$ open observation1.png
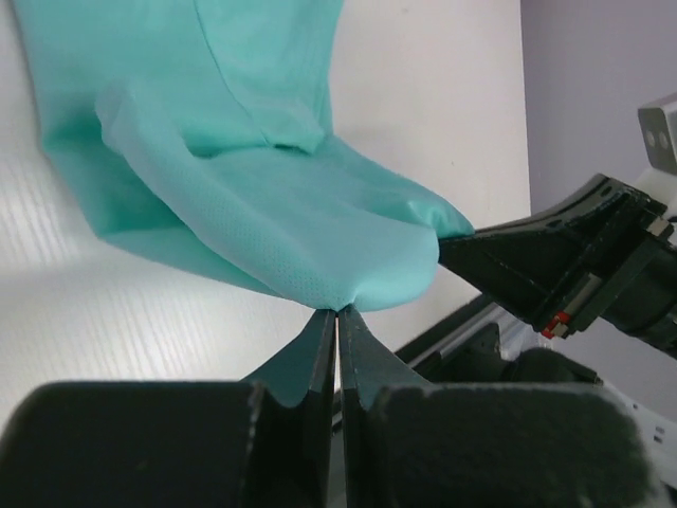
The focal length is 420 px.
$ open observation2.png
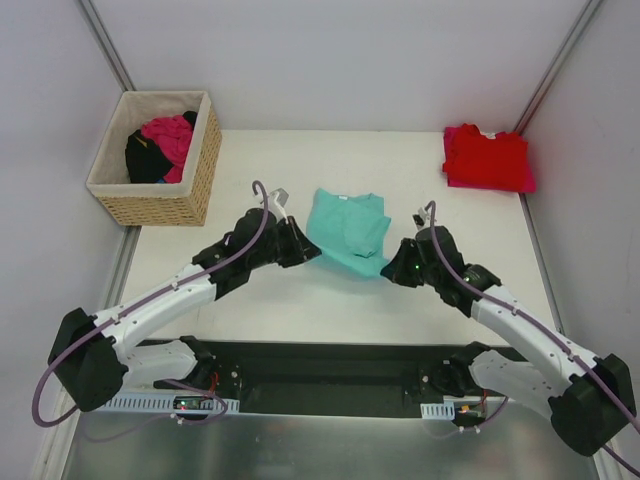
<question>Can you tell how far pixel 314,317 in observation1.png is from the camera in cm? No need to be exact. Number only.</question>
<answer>12</answer>
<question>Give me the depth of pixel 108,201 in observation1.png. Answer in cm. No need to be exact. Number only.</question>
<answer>22</answer>
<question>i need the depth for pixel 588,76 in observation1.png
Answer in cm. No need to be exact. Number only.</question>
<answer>58</answer>
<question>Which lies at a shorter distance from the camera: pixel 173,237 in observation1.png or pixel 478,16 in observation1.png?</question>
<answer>pixel 173,237 in observation1.png</answer>
